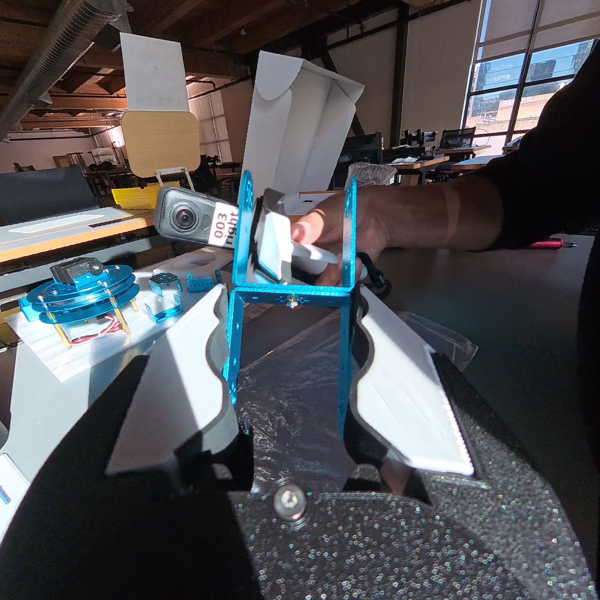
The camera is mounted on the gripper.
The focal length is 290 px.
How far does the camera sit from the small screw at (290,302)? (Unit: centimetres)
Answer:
Around 14.8 centimetres.
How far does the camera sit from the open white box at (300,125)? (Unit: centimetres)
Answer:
Around 72.0 centimetres.
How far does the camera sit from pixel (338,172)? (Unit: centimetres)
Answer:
Around 235.4 centimetres.
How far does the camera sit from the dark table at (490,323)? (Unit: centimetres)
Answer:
Around 34.5 centimetres.
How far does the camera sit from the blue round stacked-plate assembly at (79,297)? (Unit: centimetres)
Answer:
Around 32.9 centimetres.
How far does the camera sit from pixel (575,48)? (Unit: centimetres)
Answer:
Around 402.7 centimetres.
